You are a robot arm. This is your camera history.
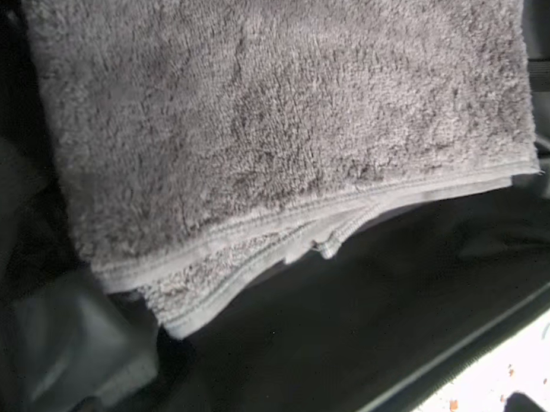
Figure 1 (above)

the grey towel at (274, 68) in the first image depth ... 7.6 inches.
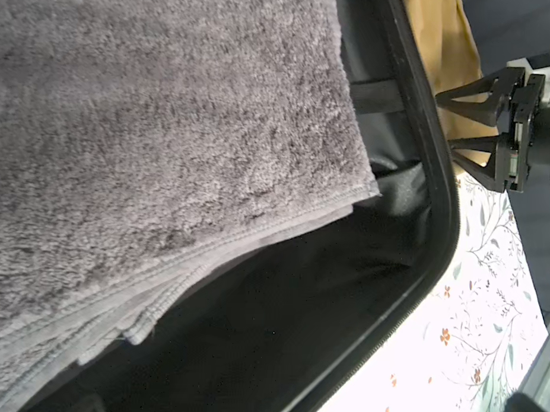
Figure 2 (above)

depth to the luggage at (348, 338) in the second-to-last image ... 7.9 inches.
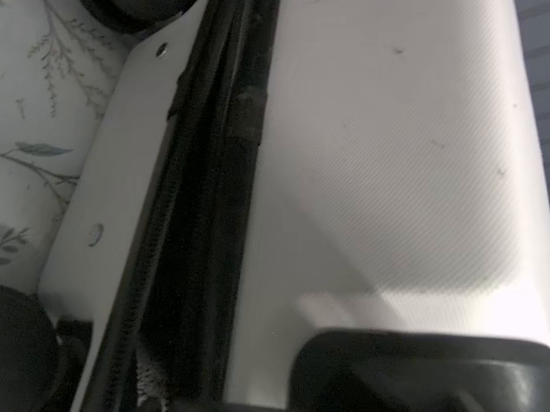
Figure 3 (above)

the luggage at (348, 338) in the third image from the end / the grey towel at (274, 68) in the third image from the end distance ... 5.1 inches.
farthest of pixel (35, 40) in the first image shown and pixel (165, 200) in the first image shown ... Pixel (165, 200) in the first image shown.
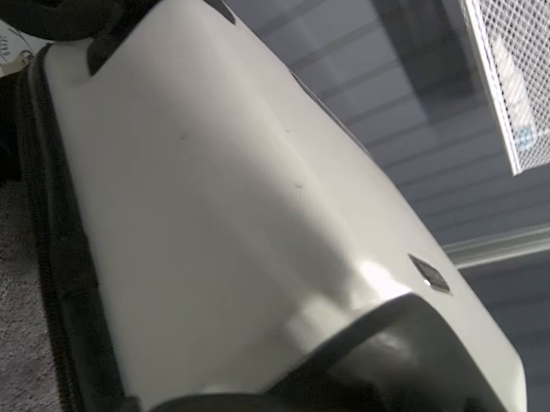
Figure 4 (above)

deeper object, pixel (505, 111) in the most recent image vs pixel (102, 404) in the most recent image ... Pixel (505, 111) in the most recent image.
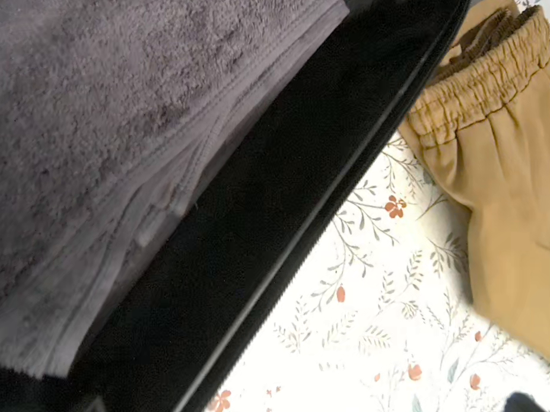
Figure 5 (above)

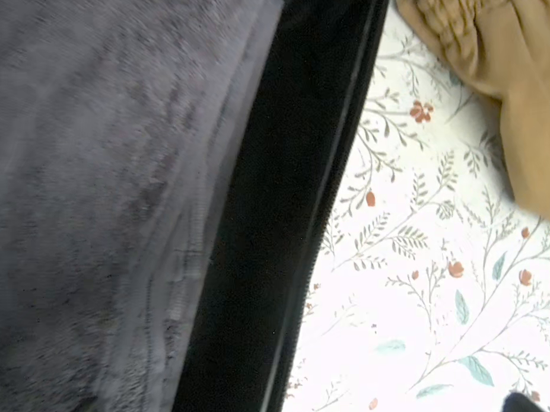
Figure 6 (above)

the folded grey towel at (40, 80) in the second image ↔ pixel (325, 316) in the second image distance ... 7.3 inches.
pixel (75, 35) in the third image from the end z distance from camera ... 8.5 inches.
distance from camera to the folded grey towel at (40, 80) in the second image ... 7.0 inches.
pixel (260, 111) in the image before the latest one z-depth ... 10.0 inches.
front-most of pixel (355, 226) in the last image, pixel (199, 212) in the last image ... Pixel (199, 212) in the last image.
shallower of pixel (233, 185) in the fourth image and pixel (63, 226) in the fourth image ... Pixel (233, 185) in the fourth image.
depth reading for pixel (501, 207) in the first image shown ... 12.0 inches.
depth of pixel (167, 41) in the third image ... 9.1 inches.
